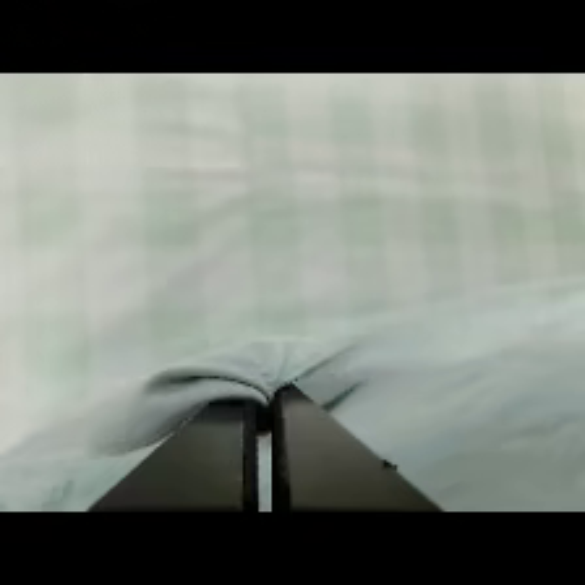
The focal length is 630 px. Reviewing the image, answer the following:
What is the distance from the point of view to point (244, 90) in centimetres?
46.1

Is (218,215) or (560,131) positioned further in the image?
(560,131)

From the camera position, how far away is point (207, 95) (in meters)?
0.448

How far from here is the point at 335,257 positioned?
474 millimetres

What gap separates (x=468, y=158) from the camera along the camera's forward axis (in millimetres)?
547

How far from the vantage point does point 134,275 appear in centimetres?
40.6

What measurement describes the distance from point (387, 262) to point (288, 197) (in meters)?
0.096

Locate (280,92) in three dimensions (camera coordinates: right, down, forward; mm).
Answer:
(6, -159, 474)

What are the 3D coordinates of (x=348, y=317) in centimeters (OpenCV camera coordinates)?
(5.7, 1.1, 47.2)

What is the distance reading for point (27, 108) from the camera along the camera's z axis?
0.395 metres

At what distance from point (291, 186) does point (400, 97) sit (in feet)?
0.452

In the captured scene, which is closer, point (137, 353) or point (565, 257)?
point (137, 353)

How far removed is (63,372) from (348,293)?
21.3 cm

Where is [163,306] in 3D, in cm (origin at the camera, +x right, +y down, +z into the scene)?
(-7.2, 0.3, 41.1)

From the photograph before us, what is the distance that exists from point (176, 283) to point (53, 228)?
0.276 ft

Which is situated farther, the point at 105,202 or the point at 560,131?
the point at 560,131

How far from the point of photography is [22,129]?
0.391 m

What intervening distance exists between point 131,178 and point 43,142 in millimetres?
59

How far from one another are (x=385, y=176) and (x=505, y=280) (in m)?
0.145

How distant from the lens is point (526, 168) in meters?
0.575

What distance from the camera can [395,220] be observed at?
1.651 feet
